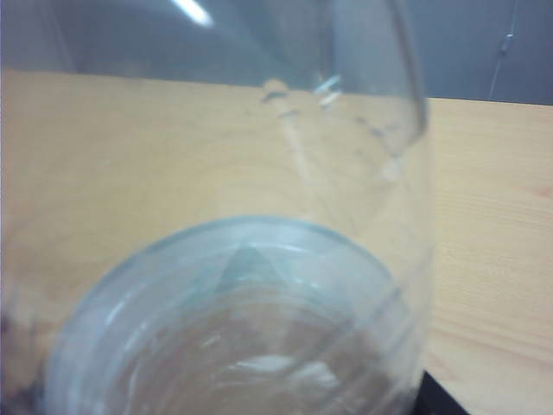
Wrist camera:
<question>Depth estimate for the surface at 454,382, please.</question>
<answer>190 millimetres</answer>
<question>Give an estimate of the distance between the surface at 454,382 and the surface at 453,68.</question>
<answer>1556 millimetres</answer>
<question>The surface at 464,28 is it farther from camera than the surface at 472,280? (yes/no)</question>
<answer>yes</answer>
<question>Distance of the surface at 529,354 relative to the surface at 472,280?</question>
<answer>52 millimetres</answer>
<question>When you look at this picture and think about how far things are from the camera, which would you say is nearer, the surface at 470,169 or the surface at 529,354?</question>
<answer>the surface at 529,354</answer>
